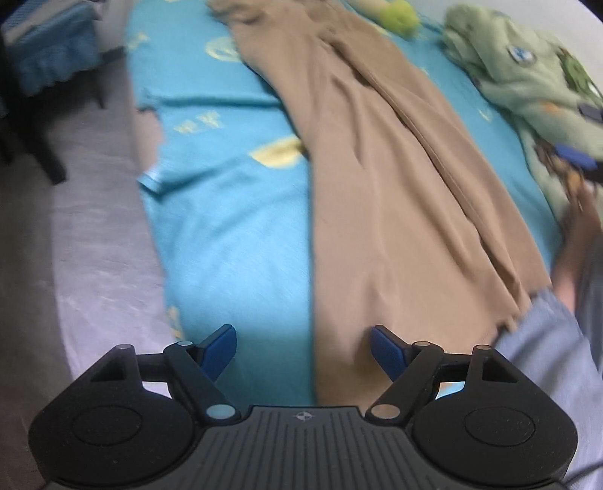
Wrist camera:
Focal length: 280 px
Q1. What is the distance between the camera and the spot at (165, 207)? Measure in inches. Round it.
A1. 7 inches

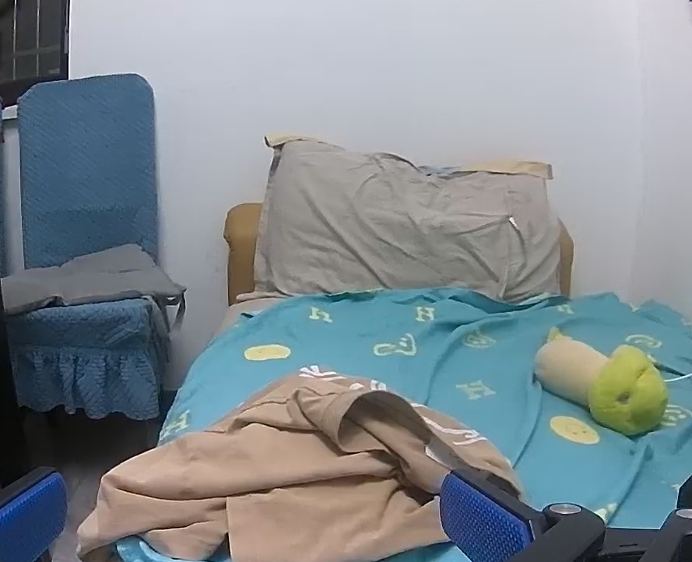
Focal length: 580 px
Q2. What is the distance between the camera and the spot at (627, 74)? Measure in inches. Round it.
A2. 54 inches

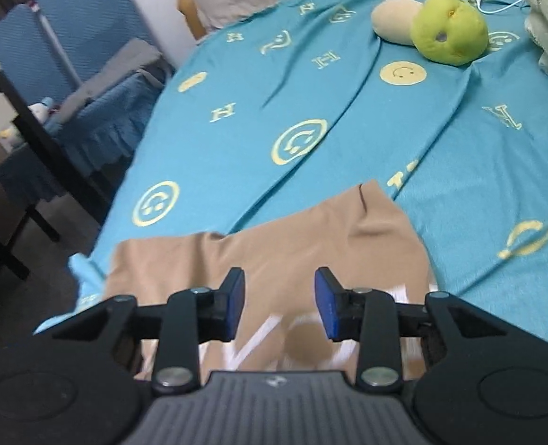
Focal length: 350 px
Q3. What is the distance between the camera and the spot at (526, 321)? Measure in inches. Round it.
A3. 7 inches

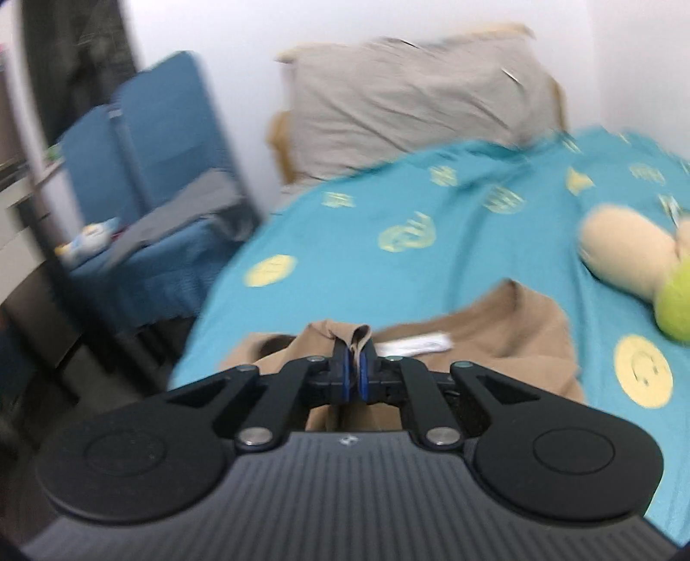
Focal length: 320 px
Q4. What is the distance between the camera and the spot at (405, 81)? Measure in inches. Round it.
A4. 24 inches

